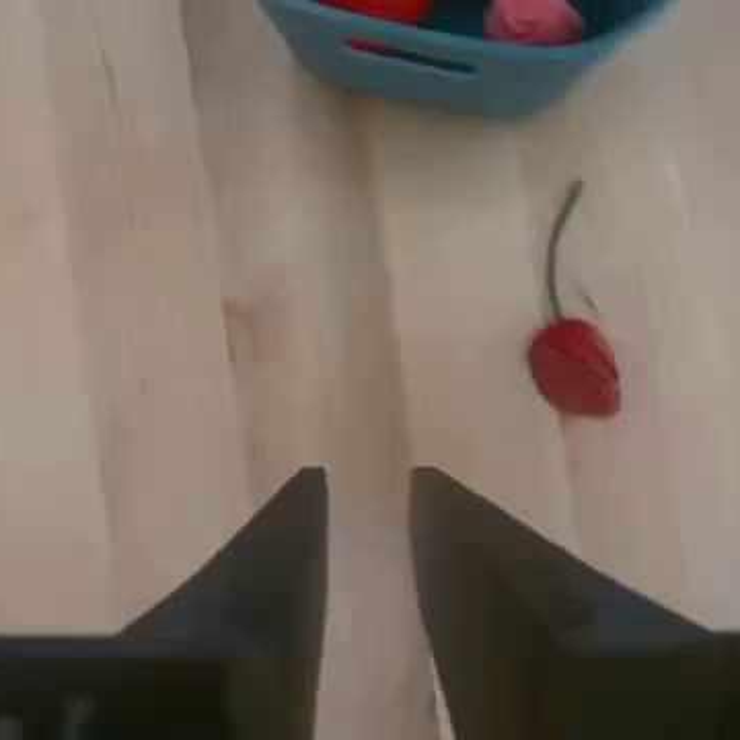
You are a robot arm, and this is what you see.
(1) When the thin stem @ (576, 186) is dragged toward the photo's centre, which side of it trails, left or right?
Solution: Right.
(2) If the photo were rotated a quarter turn counterclockwise, would the thin stem @ (576, 186) end up nearer the top or bottom?
Solution: Top.
